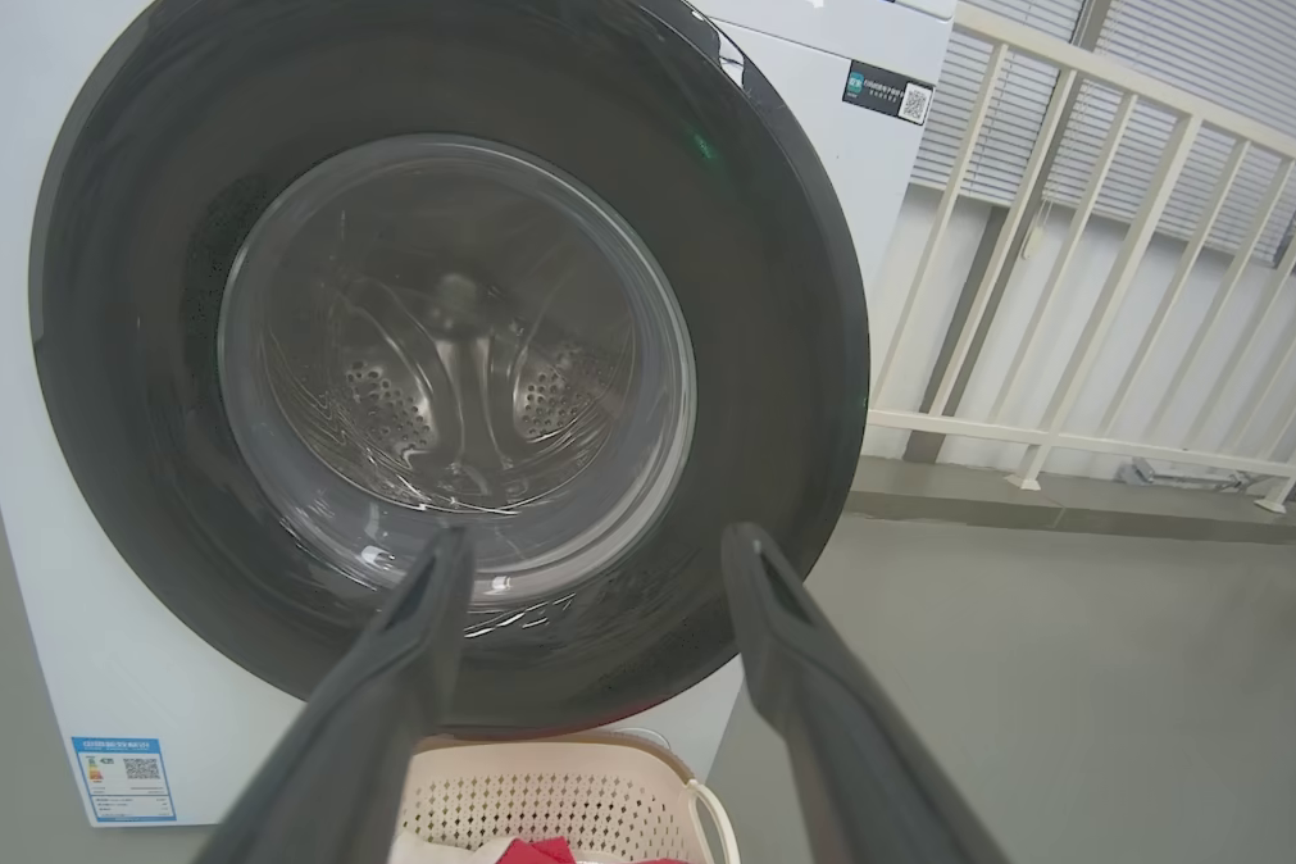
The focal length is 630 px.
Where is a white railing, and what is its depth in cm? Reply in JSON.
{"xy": [1295, 374], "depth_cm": 167.5}
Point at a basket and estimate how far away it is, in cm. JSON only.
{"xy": [600, 791], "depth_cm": 58.7}
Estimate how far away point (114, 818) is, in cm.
54.1
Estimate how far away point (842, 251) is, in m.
0.368
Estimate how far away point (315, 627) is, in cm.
46.3
